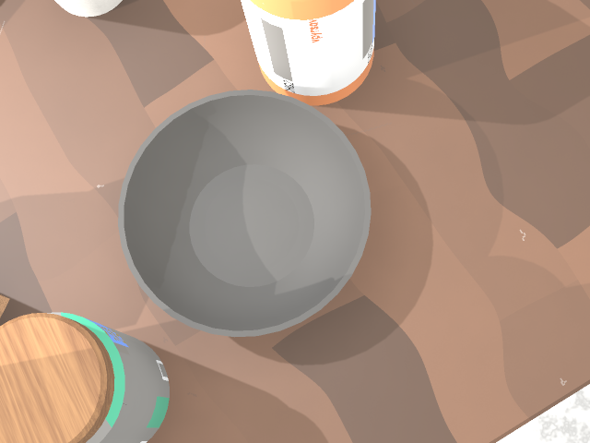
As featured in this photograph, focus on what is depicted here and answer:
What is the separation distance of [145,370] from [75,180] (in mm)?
136

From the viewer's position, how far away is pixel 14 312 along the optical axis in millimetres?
470

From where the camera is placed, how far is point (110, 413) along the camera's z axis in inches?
14.08

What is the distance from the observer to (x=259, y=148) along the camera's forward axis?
471 millimetres

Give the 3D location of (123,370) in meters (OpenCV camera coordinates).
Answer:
(-0.073, 0.064, 0.364)

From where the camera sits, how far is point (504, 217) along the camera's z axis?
18.18 inches

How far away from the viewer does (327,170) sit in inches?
18.00

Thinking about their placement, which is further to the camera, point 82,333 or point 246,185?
point 246,185

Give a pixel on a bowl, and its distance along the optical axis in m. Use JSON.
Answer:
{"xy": [244, 213], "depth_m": 0.469}

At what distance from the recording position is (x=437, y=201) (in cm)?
46.7

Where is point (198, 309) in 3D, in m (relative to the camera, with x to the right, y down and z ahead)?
(-0.050, 0.045, 0.438)

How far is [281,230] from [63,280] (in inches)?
4.90

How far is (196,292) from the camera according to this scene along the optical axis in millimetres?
450

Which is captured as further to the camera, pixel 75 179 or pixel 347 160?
pixel 75 179

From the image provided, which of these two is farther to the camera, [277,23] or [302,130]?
[302,130]

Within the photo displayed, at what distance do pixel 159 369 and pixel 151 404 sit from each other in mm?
29

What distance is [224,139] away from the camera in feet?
1.54

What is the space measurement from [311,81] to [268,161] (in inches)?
2.04
